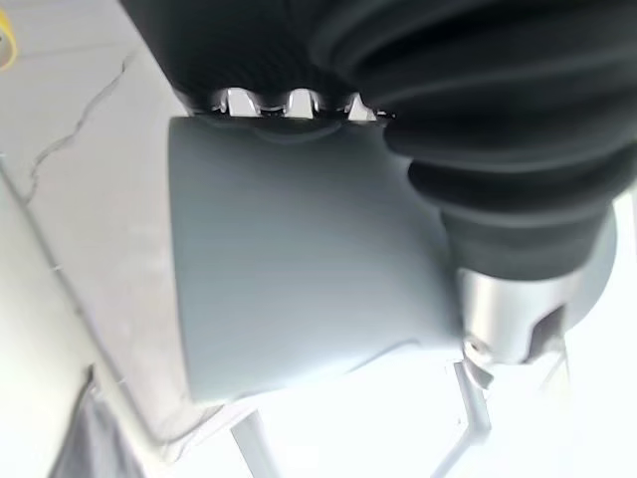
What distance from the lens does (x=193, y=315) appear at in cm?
7.3

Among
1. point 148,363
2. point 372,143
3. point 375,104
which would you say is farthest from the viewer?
point 148,363

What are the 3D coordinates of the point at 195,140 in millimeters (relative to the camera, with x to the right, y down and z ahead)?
(-34, -31, 83)

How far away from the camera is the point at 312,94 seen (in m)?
0.108

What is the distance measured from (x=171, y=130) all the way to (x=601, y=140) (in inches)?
3.62

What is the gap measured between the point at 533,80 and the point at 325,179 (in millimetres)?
48

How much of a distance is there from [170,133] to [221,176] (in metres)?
0.020

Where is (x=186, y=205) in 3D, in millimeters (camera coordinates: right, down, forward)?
(-34, -13, 77)

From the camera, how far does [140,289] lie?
0.633 m

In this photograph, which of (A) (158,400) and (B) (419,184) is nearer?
(B) (419,184)

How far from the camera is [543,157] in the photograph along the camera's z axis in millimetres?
48

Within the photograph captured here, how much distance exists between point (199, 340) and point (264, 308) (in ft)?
0.055

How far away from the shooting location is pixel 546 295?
0.067 meters

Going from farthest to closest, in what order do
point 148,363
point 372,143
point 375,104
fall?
point 148,363, point 372,143, point 375,104

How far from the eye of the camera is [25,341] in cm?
28.8

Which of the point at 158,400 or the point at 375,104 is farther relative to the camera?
the point at 158,400

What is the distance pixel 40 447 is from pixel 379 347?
301 millimetres

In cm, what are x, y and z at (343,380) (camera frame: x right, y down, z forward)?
(0.5, 3.2, 8.1)

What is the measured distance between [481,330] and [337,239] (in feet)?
0.139

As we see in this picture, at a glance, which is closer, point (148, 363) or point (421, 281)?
point (421, 281)

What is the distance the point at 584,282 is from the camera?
0.082 metres

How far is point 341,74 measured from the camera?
6.3 cm

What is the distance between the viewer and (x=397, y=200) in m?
0.083
